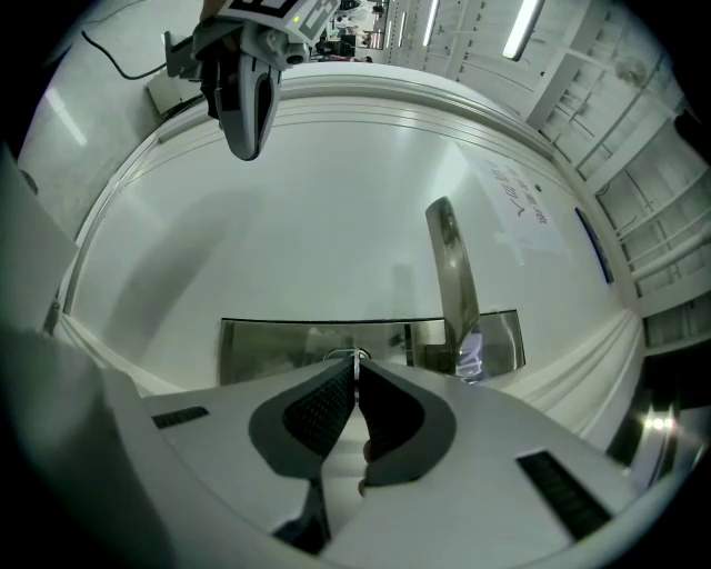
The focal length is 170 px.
Is it the case that the lock plate at (278, 345) is closer to the camera than the point at (399, 381)? True or false?
=> False.
Estimate the depth separation of the point at (493, 245) relative to the point at (323, 280).
=> 3.4 cm.
I'm trying to figure out how much farther back the point at (268, 209) is than the point at (359, 287). Any idea?
=> 2.9 cm.
